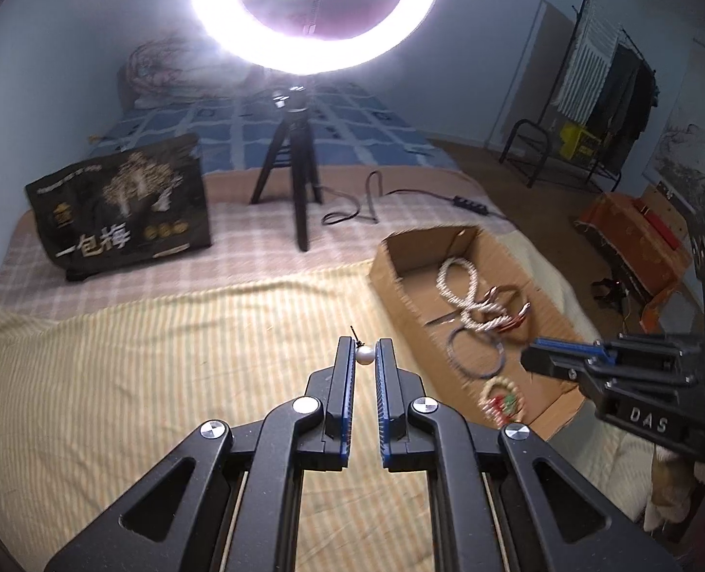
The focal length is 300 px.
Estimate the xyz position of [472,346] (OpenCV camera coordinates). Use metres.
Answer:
(0.134, 0.069, 0.317)

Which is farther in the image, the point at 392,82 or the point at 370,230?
the point at 392,82

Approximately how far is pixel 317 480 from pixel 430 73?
1938 mm

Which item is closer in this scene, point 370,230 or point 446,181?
point 370,230

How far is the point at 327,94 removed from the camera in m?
1.007

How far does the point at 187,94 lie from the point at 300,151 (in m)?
0.819

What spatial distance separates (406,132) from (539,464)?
949mm

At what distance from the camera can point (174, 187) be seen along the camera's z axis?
27.9 cm

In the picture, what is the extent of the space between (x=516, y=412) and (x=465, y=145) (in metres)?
2.078

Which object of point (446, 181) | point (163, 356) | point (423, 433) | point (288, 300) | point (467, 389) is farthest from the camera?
point (446, 181)

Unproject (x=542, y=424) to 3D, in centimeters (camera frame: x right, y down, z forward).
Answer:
(19.2, 14.5, 23.9)

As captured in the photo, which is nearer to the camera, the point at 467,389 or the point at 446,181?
the point at 467,389

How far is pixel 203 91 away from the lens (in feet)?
2.534

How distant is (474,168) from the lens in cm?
159.3

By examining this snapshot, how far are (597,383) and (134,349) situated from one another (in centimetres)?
36.5

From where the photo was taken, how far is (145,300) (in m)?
0.275

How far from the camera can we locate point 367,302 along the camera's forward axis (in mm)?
339

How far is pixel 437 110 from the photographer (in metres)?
1.647

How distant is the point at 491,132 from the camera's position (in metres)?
1.855

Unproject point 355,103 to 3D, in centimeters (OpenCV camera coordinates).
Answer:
(0.7, -68.0, 97.7)

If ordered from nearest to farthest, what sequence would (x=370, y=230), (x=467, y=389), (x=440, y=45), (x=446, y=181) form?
(x=467, y=389), (x=370, y=230), (x=446, y=181), (x=440, y=45)

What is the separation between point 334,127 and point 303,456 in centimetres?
84.1

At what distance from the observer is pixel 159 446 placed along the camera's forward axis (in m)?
0.192
